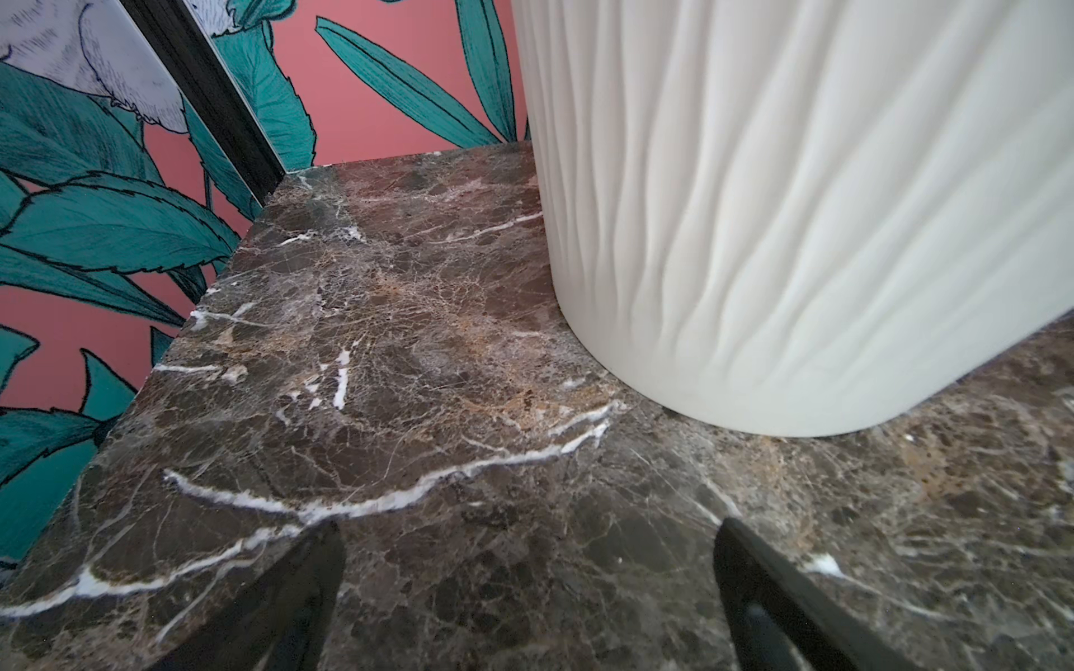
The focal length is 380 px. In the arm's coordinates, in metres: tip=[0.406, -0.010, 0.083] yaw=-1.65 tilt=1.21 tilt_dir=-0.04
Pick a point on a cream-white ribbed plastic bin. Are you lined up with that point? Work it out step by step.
Cream-white ribbed plastic bin: at (807, 169)
Spot straight below the gripper: (544, 596)
Offset right in the image: about 0.069 m
Offset up in the image: about 0.051 m
Image right, in the arm's axes = (cos(yaw), sin(yaw)) = (cos(-1.65), sin(-1.65)) = (-0.079, -0.997)
Image up, in the arm's axes = (-sin(yaw), cos(yaw)) = (0.997, -0.079)
Move = offset right * image right + offset up * image up = 0.069 * (-0.079, -0.997) + 0.051 * (0.997, -0.079) = (0.045, -0.073) m
Goal = tip + move = (0.406, -0.010) + (0.045, -0.073) = (0.451, -0.083) m
Length of the move = sqrt(0.045^2 + (-0.073)^2) = 0.086 m
Lined up (within 0.02 m)? 0.086 >= 0.02, so no
